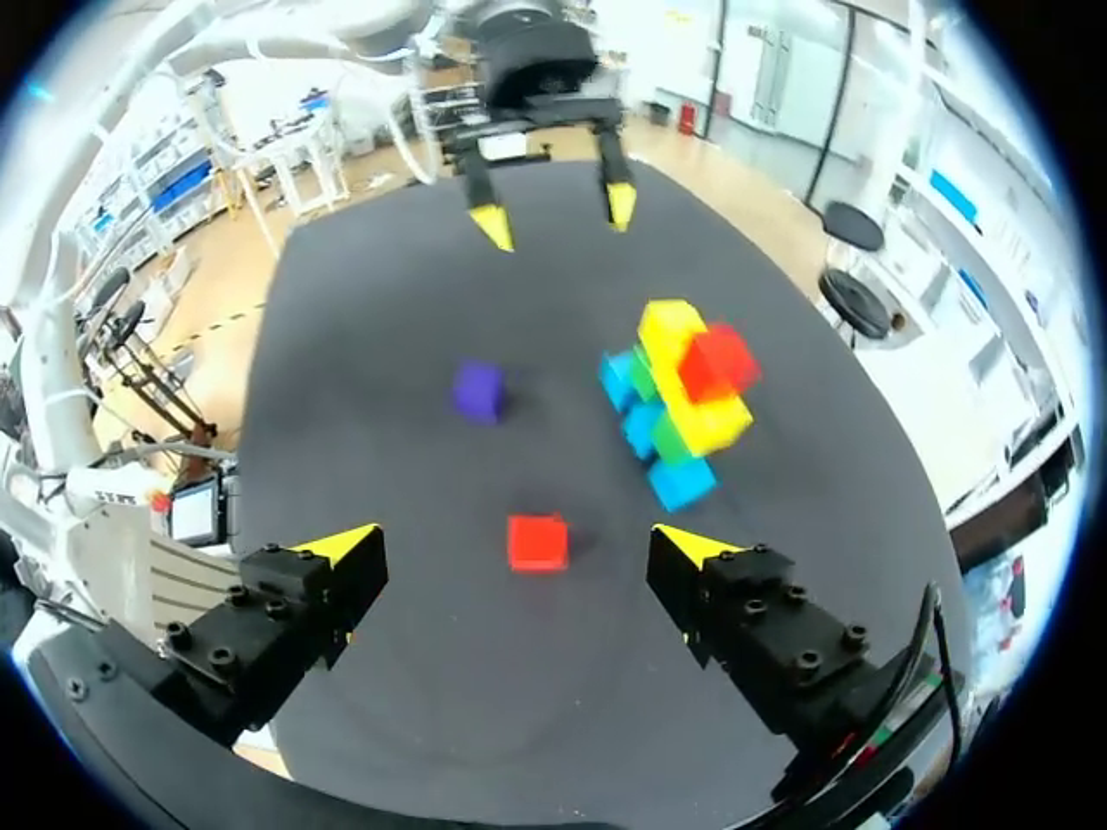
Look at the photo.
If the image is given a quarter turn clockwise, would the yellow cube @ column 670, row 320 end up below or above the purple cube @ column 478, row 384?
below
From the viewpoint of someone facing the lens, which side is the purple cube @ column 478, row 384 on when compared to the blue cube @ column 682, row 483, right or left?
right
